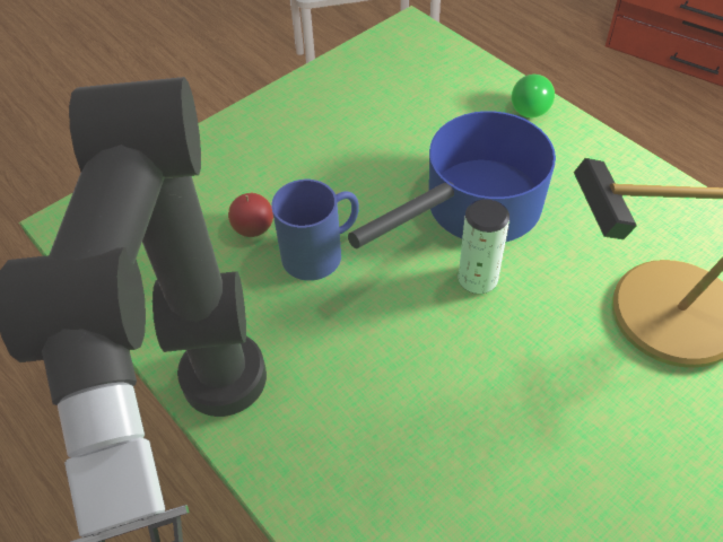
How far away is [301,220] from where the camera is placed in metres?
1.06

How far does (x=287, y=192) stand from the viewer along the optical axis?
1001 millimetres

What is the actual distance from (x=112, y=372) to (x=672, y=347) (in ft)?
2.23

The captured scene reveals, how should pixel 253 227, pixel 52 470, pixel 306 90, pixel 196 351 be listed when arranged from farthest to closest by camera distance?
pixel 52 470, pixel 306 90, pixel 253 227, pixel 196 351

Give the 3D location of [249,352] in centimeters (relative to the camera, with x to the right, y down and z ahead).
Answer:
(-13.6, 9.9, 92.8)

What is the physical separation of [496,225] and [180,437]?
1190 millimetres

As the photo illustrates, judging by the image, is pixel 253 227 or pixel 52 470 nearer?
pixel 253 227

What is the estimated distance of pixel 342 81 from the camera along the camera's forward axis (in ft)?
4.22

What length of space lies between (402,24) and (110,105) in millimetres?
897

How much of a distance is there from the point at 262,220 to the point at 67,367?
1.747 feet

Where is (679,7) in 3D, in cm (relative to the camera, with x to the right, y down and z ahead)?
(95.2, -78.9, 229.1)

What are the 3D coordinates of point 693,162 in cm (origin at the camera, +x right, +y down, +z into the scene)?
(101.3, -33.3, 234.0)

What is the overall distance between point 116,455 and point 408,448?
41.9 cm

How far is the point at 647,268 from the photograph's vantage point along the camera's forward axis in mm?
1008

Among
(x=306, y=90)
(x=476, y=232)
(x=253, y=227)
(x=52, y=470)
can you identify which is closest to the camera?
(x=476, y=232)

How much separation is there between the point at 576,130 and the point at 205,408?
28.01 inches

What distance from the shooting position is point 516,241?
1.07 meters

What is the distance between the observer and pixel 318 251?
3.246 ft

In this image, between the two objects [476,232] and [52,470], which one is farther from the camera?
[52,470]

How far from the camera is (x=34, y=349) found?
1.820 ft

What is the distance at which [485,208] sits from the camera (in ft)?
3.04

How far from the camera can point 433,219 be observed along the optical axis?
109.5cm

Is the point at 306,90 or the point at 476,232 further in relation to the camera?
the point at 306,90
